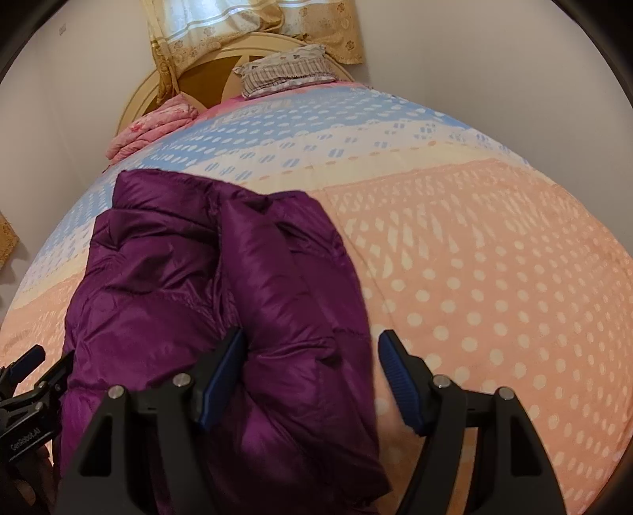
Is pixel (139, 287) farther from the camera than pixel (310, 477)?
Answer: Yes.
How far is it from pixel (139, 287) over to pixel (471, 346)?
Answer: Approximately 190 mm.
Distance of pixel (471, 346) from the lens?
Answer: Approximately 109 mm.
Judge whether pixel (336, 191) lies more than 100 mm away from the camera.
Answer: Yes.
